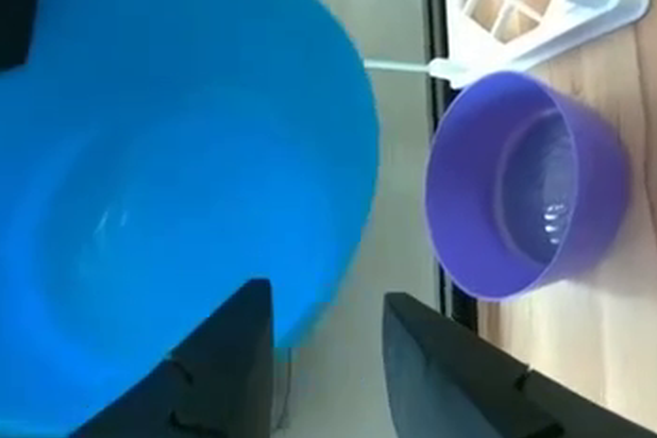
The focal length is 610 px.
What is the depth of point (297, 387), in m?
2.873
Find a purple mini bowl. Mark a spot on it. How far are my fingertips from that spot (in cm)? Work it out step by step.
Where the fingertips would meet: pixel (332, 316), depth ≈ 11.0 cm
Purple mini bowl: pixel (527, 174), depth ≈ 35.4 cm
Ahead = object depth - fingertip depth = 35.4 - 11.0 = 24.4 cm
Right of the fingertips ≈ 13.6 cm
Down from the fingertips ≈ -3.9 cm
Straight-line distance = √(ahead² + right² + down²) = √(24.4² + 13.6² + (-3.9)²) = 28.2 cm
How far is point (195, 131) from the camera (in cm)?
16.9
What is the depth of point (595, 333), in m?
0.307
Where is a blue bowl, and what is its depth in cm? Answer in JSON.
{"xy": [112, 178], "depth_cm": 17.2}
